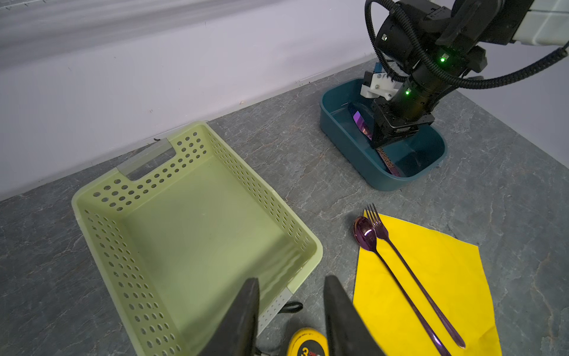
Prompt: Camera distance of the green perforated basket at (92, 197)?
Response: 29.0 cm.

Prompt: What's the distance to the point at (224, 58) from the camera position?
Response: 42.8 cm.

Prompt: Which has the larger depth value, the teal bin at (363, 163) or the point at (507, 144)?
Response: The point at (507, 144).

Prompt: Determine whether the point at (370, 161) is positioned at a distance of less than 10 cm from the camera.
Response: No.

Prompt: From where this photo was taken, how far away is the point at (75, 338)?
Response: 26.7 cm.

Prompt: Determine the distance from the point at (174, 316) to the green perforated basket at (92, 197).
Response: 20.1 cm.

